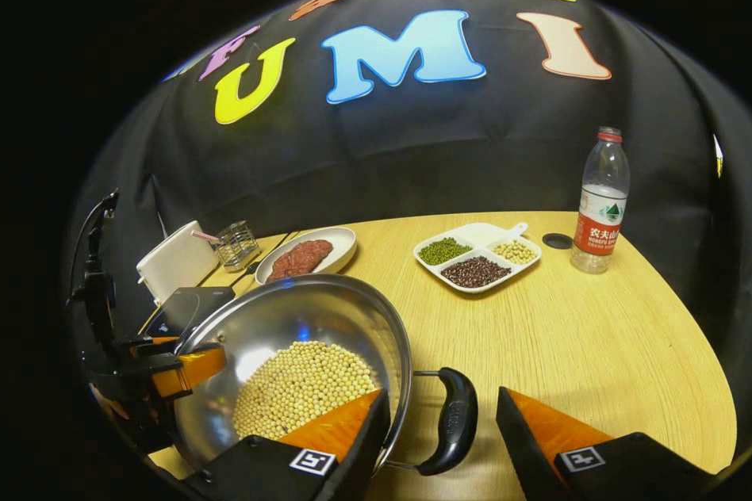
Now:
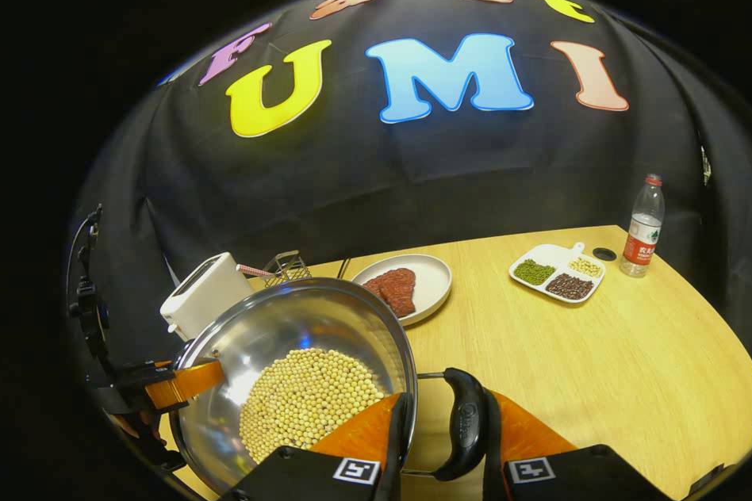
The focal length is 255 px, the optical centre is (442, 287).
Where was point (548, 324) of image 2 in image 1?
[421, 313]
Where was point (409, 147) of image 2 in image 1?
[353, 124]
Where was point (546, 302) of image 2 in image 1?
[438, 287]
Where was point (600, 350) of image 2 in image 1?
[468, 361]
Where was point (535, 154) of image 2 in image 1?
[486, 125]
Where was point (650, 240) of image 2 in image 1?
[605, 219]
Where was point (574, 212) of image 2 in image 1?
[539, 193]
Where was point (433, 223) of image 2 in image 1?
[374, 199]
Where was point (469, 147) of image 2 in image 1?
[410, 120]
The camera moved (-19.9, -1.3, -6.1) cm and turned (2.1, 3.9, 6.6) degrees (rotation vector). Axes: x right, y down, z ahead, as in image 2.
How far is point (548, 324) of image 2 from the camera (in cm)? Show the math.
In image 1: (421, 313)
Lens distortion: too large to triangulate
Estimated depth ≈ 35.5 cm
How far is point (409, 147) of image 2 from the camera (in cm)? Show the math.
In image 1: (353, 124)
Lens distortion: too large to triangulate
Estimated depth ≈ 48.3 cm
